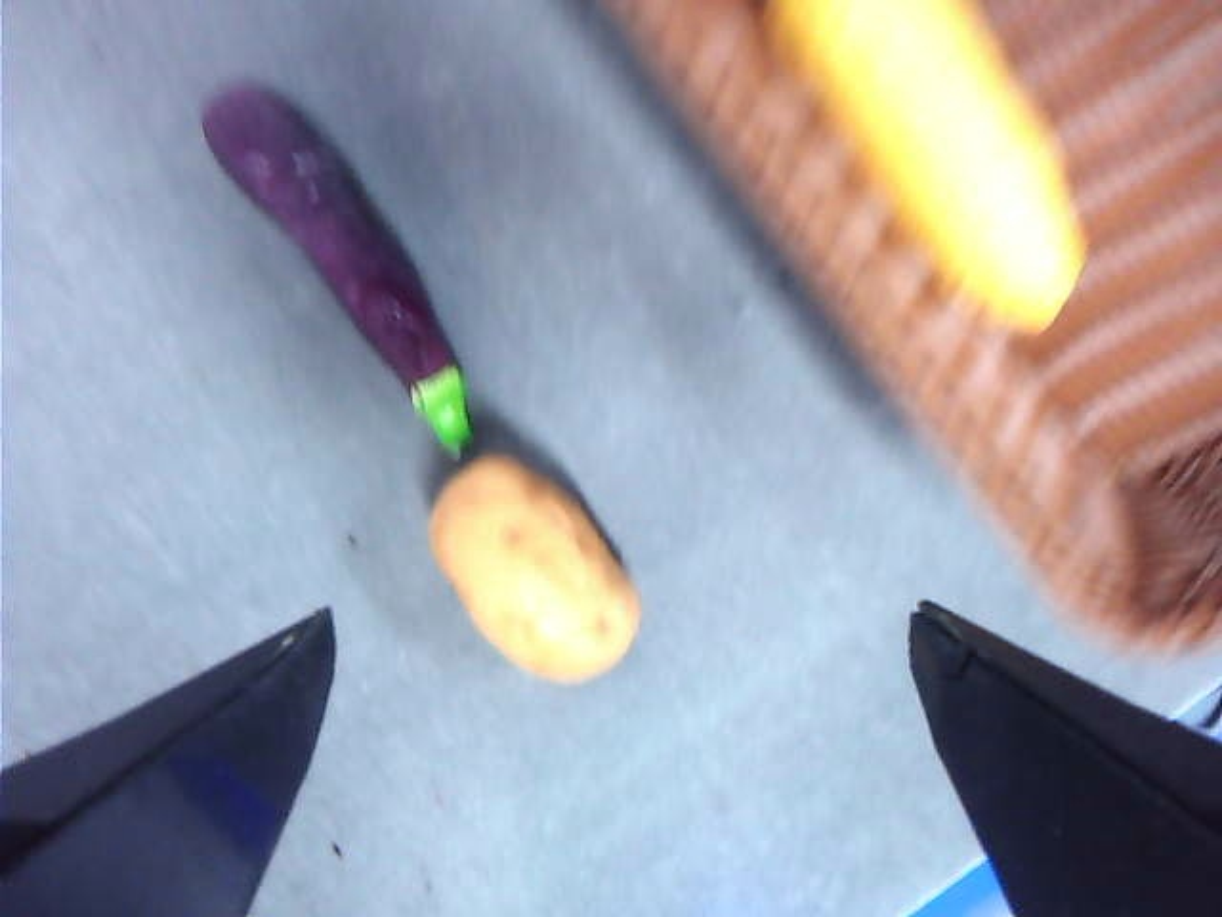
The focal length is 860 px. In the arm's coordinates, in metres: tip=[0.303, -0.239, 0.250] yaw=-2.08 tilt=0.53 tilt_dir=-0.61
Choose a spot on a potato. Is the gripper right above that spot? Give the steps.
Potato: at (545, 591)
Spot straight below the gripper: (596, 620)
Error right in the picture ≈ -0.018 m
Error up in the picture ≈ 0.010 m
Picture right, in the arm's axes = (cos(yaw), sin(yaw)) = (cos(-2.08), sin(-2.08)) = (-0.487, -0.873)
Picture up, in the arm's axes = (-sin(yaw), cos(yaw)) = (0.873, -0.487)
Move = error right × picture right + error up × picture up = -0.018 × (-0.487, -0.873) + 0.010 × (0.873, -0.487) = (0.017, 0.011) m
Goal = tip + move = (0.303, -0.239) + (0.017, 0.011) = (0.320, -0.228) m
Length of the move = √(0.017² + 0.011²) = 0.02025 m
Lined up (within 0.02 m)? 0.02025 ≥ 0.02, so no
